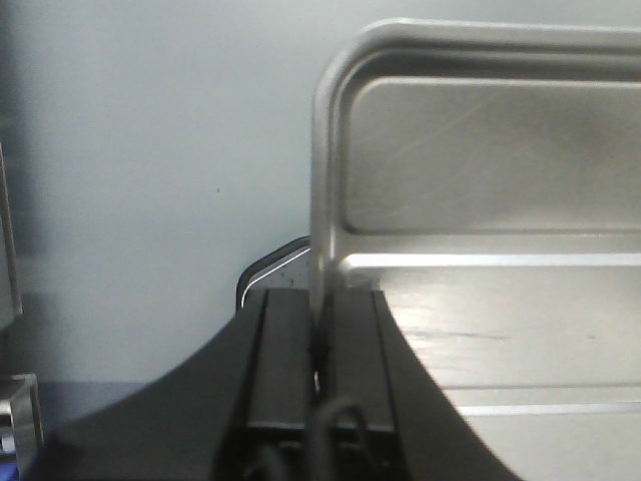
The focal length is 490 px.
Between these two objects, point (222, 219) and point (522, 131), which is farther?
point (222, 219)

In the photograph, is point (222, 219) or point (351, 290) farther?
point (222, 219)

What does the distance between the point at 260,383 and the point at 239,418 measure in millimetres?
12

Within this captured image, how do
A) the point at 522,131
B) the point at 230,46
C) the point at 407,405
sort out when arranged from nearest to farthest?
the point at 407,405 < the point at 522,131 < the point at 230,46

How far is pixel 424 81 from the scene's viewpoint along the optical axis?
0.13 meters

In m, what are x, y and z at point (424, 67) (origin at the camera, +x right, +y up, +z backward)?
(0.030, 0.039, -0.127)

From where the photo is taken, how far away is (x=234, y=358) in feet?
0.29

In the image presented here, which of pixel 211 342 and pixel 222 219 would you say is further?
pixel 222 219

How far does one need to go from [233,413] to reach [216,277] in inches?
39.54

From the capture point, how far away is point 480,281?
0.14m

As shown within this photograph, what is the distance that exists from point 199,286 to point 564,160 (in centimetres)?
97.1

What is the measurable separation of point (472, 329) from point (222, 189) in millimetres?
883

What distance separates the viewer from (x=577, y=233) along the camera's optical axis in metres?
0.14

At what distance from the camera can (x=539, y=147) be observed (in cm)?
12.5

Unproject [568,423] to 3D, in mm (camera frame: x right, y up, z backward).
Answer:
(89, -71, -172)

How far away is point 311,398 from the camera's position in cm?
9.1

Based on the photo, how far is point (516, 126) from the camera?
12.3cm

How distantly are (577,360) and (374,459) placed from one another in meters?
0.12

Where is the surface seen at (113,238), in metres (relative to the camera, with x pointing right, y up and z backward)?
(-0.389, -0.041, -0.992)

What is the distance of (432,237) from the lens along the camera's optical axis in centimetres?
13.2

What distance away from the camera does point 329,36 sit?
94.4cm

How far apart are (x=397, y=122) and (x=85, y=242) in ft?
3.38

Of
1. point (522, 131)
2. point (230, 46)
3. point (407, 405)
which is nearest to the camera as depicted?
point (407, 405)
